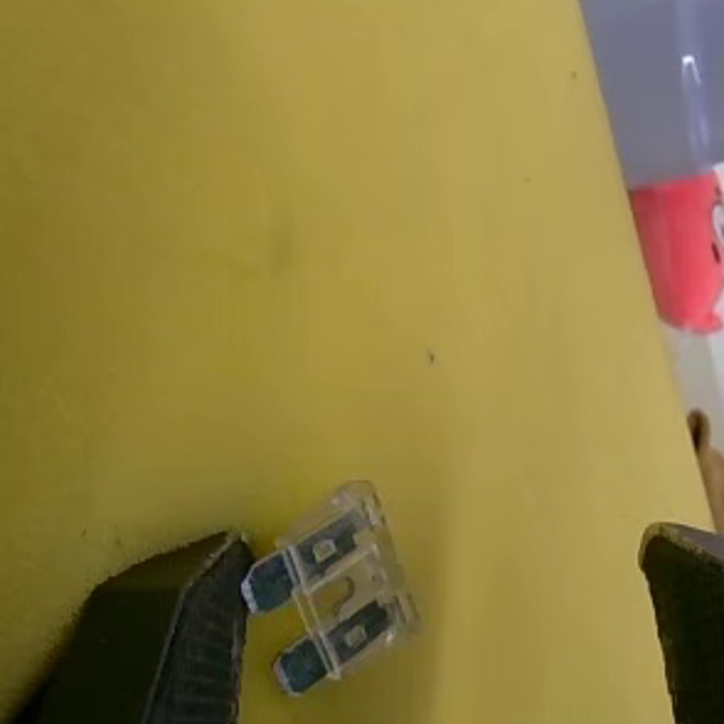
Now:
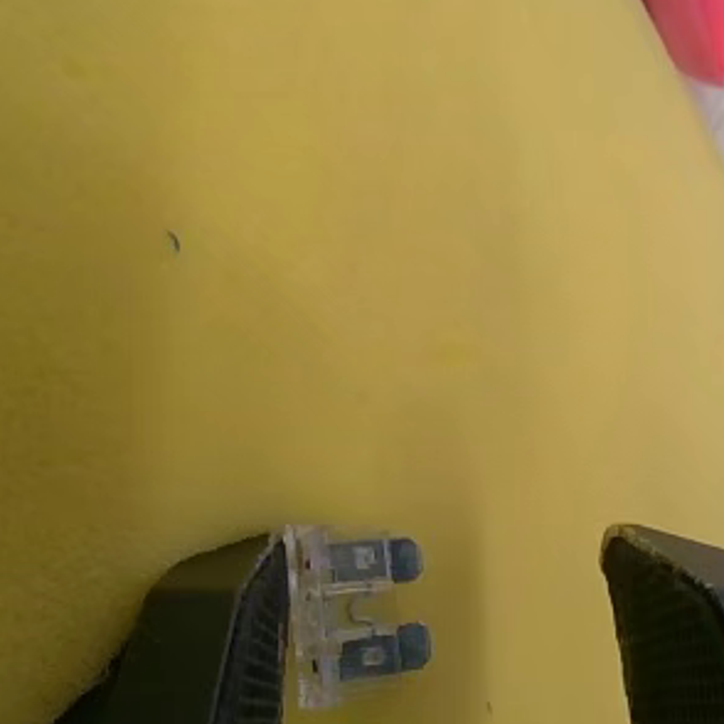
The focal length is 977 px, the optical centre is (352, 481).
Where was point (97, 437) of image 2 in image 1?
[362, 483]
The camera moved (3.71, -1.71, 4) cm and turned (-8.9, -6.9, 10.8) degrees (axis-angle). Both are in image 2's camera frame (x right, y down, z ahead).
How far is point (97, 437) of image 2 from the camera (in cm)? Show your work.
Match in image 1: (362, 483)
Lens distortion: small
Without the rotation = (362, 483) rotated by (8.9, 6.9, -10.8) degrees = (466, 317)
Disparity in x = 466 − 97 = 369 px
Pixels from centre = 466 − 352 = 114 px
Depth = (focal length × move right − pixels from centre × move ahead) ÷ disparity = (977 × 3.71 − 114 × 4) ÷ 369 = (3624.67 − 456) ÷ 369 = 3168.67 ÷ 369 = 8.6 cm
